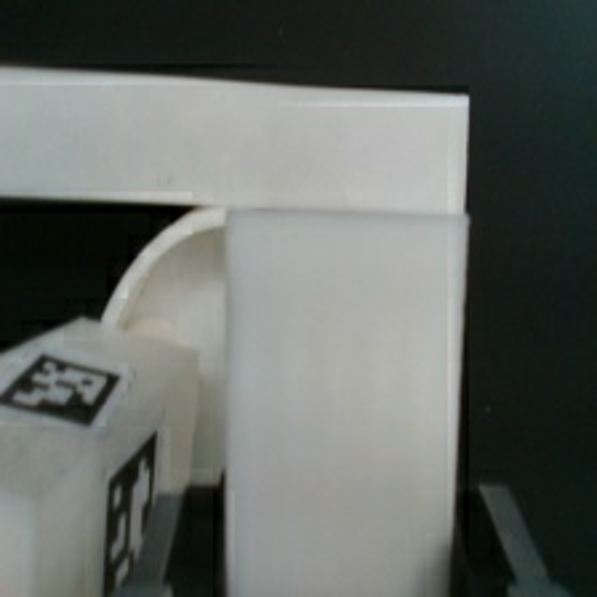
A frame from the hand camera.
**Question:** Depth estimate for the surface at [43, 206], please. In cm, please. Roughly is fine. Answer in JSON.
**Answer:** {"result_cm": 16}

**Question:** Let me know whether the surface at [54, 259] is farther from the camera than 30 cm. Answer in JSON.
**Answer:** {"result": false}

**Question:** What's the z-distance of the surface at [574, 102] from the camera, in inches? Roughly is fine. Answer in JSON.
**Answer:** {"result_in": 6}

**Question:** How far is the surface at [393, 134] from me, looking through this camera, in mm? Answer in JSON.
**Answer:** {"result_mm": 129}

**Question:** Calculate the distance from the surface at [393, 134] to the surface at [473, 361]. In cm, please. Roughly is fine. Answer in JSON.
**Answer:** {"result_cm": 7}

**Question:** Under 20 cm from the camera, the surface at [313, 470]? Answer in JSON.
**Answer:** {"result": true}

